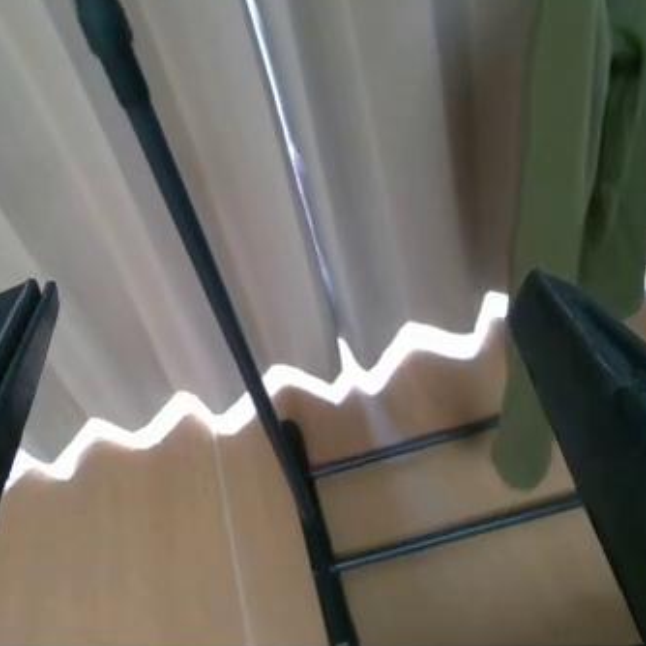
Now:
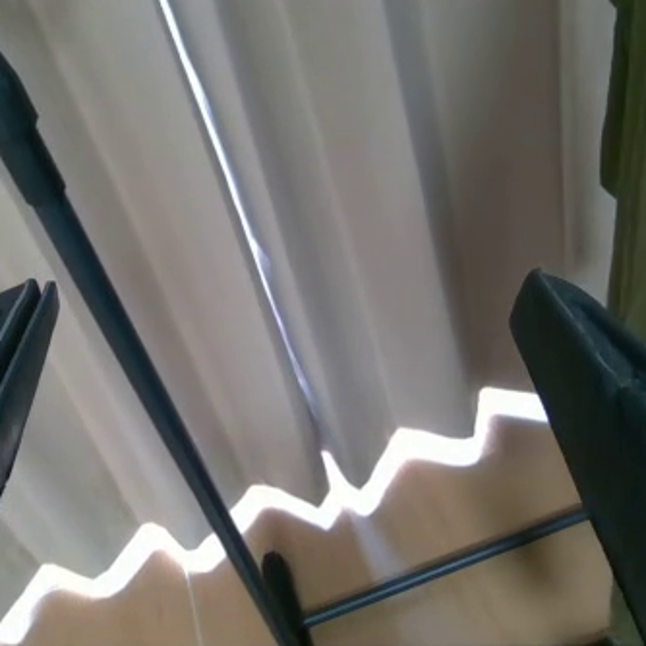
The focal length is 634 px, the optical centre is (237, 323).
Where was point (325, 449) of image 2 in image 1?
[341, 336]
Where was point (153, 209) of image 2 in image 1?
[207, 113]
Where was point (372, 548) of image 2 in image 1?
[375, 420]
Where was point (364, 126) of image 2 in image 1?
[397, 46]
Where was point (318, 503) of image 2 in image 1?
[331, 381]
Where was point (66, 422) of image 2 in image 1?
[121, 295]
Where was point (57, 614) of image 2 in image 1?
[100, 460]
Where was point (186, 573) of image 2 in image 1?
[213, 433]
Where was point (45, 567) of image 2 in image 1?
[92, 420]
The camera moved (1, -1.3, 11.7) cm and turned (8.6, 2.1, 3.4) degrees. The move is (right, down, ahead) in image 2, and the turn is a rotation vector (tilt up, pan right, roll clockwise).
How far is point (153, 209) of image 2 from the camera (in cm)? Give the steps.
Match in image 1: (207, 113)
Lens distortion: small
Corrected for the turn = (207, 113) rotated by (-8.6, -2.1, -3.4) degrees = (176, 217)
Parallax in x = 176 - 153 = 23 px
Pixels from centre = 176 - 237 = -61 px
Depth = (focal length × move right - pixels from centre × move ahead) / parallax = (634 × 1 - (-61) × 11.7) / 23 = (634 - (-713.7)) / 23 = 1347.7 / 23 = 58.6 cm
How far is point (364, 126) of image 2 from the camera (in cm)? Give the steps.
Match in image 1: (397, 46)
Lens distortion: small
Corrected for the turn = (397, 46) rotated by (-8.6, -2.1, -3.4) degrees = (352, 147)
Parallax in y = 147 - 126 = 21 px
Pixels from centre = 147 - 323 = -176 px
Depth = (focal length × move down - pixels from centre × move ahead) / parallax = (634 × (-1.3) - (-176) × 11.7) / 21 = (-824.2 - (-2059.2)) / 21 = 1235 / 21 = 58.8 cm
